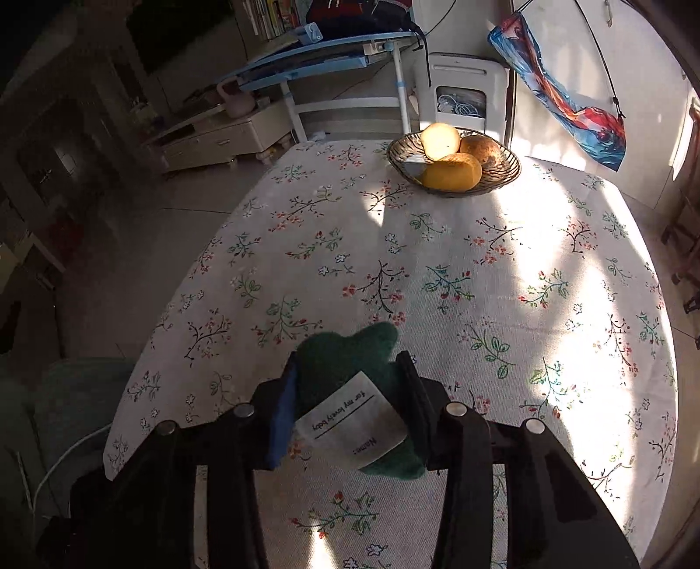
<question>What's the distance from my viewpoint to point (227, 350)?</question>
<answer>roughly 18.9 cm</answer>
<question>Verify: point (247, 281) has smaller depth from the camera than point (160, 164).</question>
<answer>yes</answer>
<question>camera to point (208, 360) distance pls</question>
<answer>roughly 18.5 cm</answer>
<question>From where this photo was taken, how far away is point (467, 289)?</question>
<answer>roughly 17.8 cm</answer>
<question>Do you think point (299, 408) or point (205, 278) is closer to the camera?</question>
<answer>point (299, 408)</answer>
